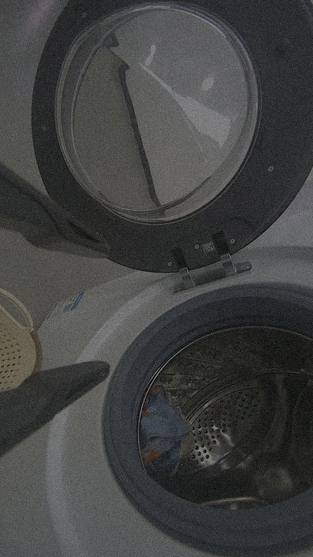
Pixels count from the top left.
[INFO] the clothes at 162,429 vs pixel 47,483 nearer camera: pixel 47,483
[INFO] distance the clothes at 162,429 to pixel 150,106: 18.4 in
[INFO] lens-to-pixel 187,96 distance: 14.2 in
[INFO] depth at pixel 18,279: 24.3 in
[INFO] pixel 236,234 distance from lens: 16.5 in
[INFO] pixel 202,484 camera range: 19.0 in
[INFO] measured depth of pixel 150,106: 14.8 in
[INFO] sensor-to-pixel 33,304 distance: 25.1 in
